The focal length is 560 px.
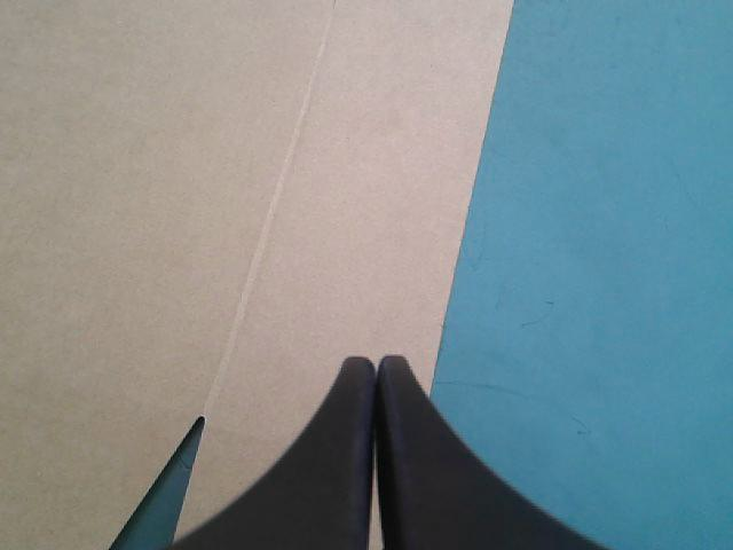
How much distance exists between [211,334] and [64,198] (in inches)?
3.91

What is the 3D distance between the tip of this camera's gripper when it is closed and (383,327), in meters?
0.160

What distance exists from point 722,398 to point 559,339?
8.7cm

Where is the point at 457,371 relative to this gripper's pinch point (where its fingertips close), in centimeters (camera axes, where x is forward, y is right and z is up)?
(15.8, 4.4, -2.9)

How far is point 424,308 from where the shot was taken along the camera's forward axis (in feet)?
0.939

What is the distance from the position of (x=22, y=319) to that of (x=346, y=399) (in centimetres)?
22.7

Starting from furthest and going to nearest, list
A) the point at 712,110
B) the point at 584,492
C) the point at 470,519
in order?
the point at 712,110
the point at 584,492
the point at 470,519

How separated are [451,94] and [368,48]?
5.4 cm

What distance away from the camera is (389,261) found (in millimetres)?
291

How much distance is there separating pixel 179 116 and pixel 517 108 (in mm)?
185

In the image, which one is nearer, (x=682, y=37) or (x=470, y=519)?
(x=470, y=519)

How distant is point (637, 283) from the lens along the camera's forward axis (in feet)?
0.988

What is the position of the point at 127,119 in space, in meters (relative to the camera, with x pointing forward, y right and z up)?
(0.296, -0.123, 0.067)

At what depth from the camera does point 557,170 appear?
313mm

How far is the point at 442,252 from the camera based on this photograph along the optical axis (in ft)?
0.967

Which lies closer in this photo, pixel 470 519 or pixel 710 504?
pixel 470 519

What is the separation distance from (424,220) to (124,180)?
0.506 feet

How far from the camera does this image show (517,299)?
0.960 ft

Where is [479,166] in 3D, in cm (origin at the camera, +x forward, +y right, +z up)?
(30.9, 6.2, 4.5)

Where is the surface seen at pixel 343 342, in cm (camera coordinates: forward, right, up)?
(27.8, -1.1, -4.6)

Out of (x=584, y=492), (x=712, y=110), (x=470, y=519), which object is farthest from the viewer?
(x=712, y=110)

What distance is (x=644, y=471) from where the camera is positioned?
0.277 metres

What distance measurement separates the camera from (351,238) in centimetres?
29.2

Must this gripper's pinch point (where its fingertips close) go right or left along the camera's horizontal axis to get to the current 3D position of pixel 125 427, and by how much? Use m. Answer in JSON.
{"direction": "left", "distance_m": 0.109}

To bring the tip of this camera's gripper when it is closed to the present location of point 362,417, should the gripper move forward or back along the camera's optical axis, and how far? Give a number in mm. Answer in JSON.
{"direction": "back", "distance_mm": 30}

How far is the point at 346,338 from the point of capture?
0.913 ft
